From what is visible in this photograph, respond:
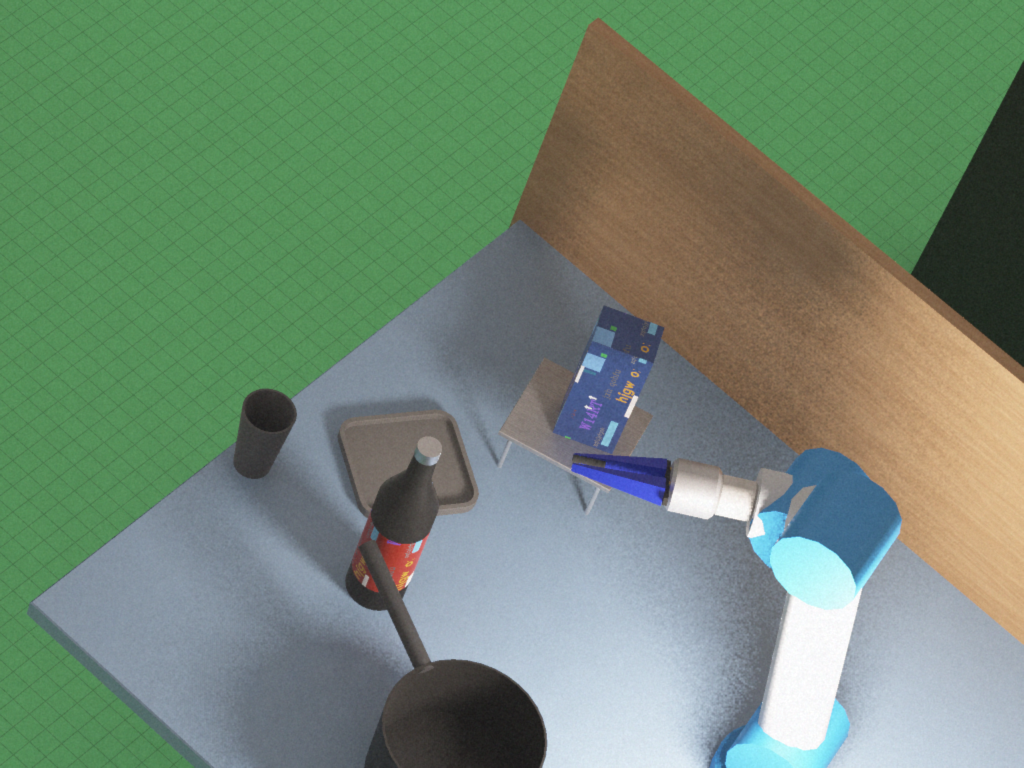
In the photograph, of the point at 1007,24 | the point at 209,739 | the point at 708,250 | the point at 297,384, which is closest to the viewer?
the point at 209,739

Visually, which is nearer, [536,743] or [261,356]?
[536,743]

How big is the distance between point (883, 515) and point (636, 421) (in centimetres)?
63.0

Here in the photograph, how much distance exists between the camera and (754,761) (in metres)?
4.871

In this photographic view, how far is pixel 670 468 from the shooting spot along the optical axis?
15.728 feet

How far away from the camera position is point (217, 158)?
6.365 meters

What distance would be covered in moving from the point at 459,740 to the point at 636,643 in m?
0.286

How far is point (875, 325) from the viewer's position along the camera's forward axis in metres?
5.073

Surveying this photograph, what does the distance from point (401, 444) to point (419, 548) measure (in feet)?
0.897

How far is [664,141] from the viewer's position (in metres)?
5.149

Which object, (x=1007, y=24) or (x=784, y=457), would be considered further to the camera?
(x=1007, y=24)

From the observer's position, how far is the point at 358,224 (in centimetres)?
635.6

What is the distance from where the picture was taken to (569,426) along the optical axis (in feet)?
16.763

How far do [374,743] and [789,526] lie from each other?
22.98 inches

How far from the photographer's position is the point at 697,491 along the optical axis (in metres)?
4.756

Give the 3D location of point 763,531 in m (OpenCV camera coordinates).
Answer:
(0.294, 0.172, 4.764)

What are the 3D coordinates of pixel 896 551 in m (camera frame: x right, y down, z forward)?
(0.495, 0.216, 5.255)
